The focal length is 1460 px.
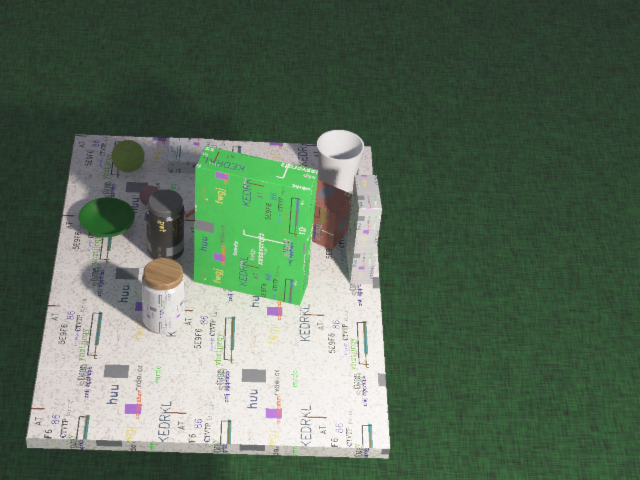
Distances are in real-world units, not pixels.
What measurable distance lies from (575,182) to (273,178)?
195.3 centimetres

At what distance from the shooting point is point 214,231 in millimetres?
2554

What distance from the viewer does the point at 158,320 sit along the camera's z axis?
2530 millimetres

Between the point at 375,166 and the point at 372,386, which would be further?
the point at 375,166

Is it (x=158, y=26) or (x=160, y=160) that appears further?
(x=158, y=26)

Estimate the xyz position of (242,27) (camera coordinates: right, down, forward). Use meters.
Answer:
(-0.247, -0.676, 4.661)

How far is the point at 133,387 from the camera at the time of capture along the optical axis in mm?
2466

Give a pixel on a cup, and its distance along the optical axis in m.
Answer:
[339,158], 2.873 m

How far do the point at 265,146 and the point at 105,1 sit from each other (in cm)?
195.3

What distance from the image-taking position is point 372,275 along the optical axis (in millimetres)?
2663

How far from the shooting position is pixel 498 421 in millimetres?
3565

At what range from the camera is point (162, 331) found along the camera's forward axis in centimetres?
254.9

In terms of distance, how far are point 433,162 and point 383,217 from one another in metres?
0.289

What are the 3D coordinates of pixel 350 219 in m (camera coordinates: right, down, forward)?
(0.056, -0.037, 2.669)

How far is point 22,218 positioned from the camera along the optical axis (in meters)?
3.963

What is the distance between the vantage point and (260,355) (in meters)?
2.537

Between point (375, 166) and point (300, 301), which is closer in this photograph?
point (300, 301)

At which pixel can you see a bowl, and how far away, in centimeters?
[106, 217], 275.4 centimeters

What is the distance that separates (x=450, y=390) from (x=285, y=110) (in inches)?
45.19
